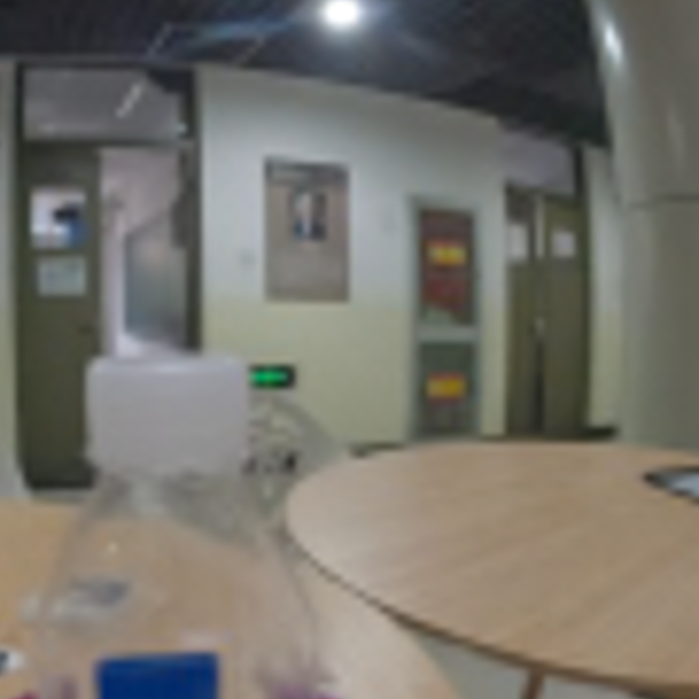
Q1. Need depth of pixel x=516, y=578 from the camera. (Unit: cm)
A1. about 56.4 cm

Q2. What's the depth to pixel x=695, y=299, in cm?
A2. about 169.7 cm

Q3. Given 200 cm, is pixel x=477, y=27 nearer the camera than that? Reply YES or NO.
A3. NO

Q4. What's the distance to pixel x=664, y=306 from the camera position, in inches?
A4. about 71.2 in

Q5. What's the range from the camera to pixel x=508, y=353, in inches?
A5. about 215.6 in

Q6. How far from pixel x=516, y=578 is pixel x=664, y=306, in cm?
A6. about 150.3 cm

